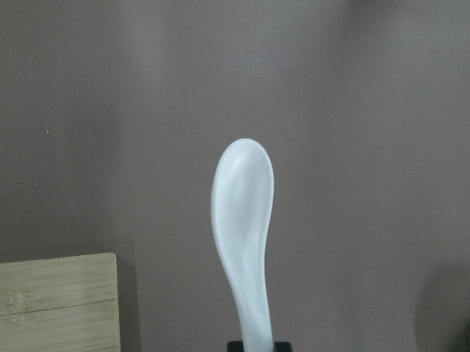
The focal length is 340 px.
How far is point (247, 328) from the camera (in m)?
0.155
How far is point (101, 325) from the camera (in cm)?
23.6
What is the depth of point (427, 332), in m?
0.318
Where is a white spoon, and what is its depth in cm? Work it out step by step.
Position in the image: (244, 179)
Edges: (216, 245), (265, 245)
Apparent size = 265 - 216 = 49 px
Physical size ≈ 2.6 cm
Distance = focal length × physical size / apparent size = 340 × 2.6 / 49 = 18.0 cm
